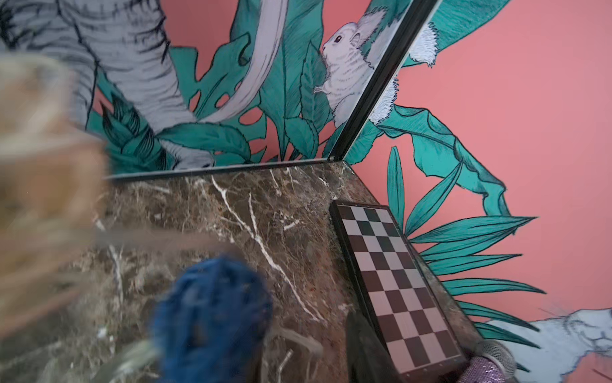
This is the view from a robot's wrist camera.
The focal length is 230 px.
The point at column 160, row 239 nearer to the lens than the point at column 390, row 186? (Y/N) Y.
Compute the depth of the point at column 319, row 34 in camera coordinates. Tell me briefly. About 15.2 in.
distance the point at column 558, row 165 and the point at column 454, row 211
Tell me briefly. Roughly 6.1 in in a straight line.
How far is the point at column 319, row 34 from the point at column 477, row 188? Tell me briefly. 15.1 in or so.
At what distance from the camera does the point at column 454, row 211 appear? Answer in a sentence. I'd estimate 18.0 in.
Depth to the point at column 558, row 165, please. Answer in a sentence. The camera is 13.6 in from the point at column 558, row 165.
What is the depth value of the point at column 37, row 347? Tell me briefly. 7.5 in from the camera.
